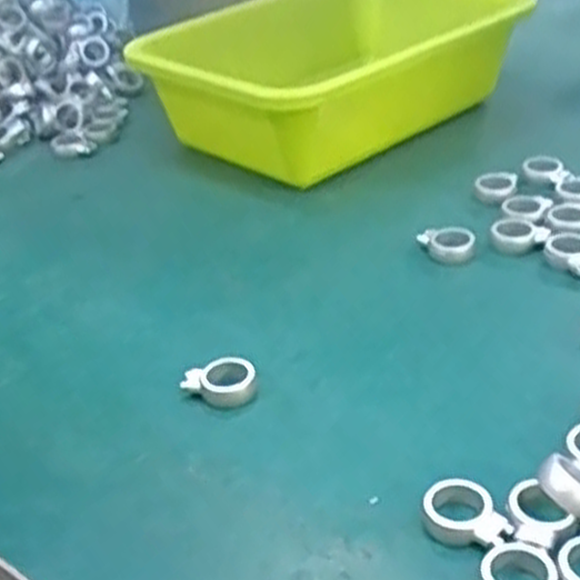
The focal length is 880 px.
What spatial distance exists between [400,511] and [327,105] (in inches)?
11.50

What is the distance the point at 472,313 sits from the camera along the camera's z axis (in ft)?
1.481

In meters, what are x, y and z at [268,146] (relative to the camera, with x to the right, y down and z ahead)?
(-0.014, -0.091, 0.565)

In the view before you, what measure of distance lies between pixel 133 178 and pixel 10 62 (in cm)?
21.5

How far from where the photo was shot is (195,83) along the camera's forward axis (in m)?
0.574

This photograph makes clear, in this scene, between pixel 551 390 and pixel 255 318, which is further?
pixel 255 318

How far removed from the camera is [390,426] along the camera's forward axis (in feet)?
1.249

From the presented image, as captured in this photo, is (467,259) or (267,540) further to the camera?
(467,259)

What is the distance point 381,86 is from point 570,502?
1.101 ft

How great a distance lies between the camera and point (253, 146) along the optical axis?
0.573 meters

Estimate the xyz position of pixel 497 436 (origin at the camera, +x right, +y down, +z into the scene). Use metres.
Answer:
(0.088, 0.062, 0.370)

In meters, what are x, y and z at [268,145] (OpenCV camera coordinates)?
(-0.014, -0.092, 0.564)

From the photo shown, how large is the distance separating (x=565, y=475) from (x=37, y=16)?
683 millimetres

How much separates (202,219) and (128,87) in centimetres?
27.9

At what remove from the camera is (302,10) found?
75.0 centimetres

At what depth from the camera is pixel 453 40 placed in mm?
601

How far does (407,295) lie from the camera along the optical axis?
1.550 ft

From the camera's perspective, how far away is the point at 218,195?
597 millimetres

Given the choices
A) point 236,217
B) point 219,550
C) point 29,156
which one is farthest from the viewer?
point 29,156

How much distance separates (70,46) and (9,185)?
21.6 centimetres

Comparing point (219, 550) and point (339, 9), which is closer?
point (219, 550)

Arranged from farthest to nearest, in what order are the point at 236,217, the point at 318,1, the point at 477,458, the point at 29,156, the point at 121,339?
1. the point at 318,1
2. the point at 29,156
3. the point at 236,217
4. the point at 121,339
5. the point at 477,458

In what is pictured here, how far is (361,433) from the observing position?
1.240ft
